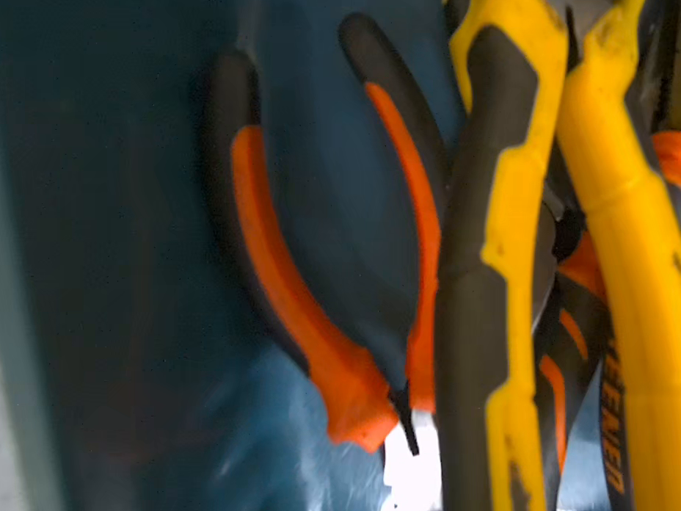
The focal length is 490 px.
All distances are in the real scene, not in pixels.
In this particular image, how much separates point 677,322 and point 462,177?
1.69 inches

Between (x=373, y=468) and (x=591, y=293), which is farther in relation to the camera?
(x=373, y=468)

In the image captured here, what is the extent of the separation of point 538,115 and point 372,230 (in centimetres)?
6.6

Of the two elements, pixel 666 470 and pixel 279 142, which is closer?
pixel 666 470

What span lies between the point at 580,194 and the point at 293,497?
0.109 m

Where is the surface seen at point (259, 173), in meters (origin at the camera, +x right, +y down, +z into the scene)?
(-0.016, -0.017, 0.119)

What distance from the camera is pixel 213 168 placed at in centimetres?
11.7

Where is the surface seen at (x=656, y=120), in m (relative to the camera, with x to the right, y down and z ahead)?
(0.073, -0.030, 0.101)

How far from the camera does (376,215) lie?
0.131m

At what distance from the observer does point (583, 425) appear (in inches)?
5.06

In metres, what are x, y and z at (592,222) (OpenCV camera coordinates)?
(0.045, -0.006, 0.080)

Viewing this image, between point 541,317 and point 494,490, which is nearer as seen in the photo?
point 494,490

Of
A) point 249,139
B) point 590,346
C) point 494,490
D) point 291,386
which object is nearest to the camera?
point 494,490

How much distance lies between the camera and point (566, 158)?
0.272ft

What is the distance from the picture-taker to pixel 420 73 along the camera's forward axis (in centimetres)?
12.5

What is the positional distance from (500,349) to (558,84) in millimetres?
42

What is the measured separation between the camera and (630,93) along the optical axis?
0.259 ft

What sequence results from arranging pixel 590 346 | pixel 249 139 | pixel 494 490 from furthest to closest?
pixel 249 139, pixel 590 346, pixel 494 490

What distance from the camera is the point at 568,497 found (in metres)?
0.132

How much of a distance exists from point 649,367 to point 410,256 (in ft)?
0.229

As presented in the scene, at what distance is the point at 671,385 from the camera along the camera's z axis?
2.73 inches

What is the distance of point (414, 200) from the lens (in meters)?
0.119
